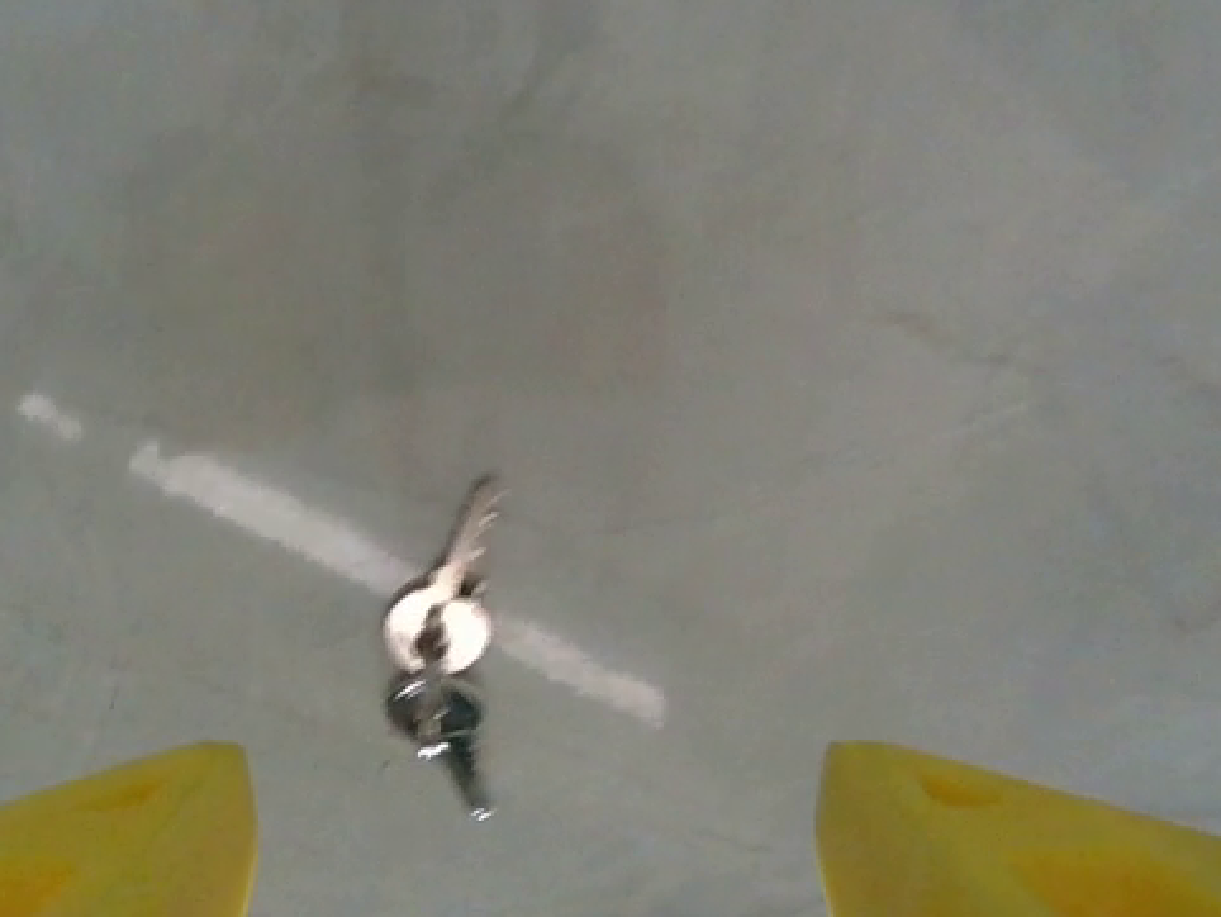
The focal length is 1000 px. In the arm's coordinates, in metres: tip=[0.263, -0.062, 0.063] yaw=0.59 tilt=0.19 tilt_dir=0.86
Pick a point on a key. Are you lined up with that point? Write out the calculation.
Key: pixel (442, 632)
Where the gripper would land: (468, 540)
Error right in the picture ≈ -0.004 m
Error up in the picture ≈ -0.014 m
Picture right, in the arm's axes = (cos(yaw), sin(yaw)) = (cos(0.59), sin(0.59)) = (0.831, 0.556)
Picture up, in the arm's axes = (-sin(yaw), cos(yaw)) = (-0.556, 0.831)
Move = error right × picture right + error up × picture up = -0.004 × (0.831, 0.556) + (-0.014) × (-0.556, 0.831) = (0.004, -0.014) m
Goal = tip + move = (0.263, -0.062) + (0.004, -0.014) = (0.267, -0.076) m
Length of the move = √(0.004² + (-0.014)²) = 0.015 m
Lined up (within 0.02 m)? 0.015 < 0.02, so yes
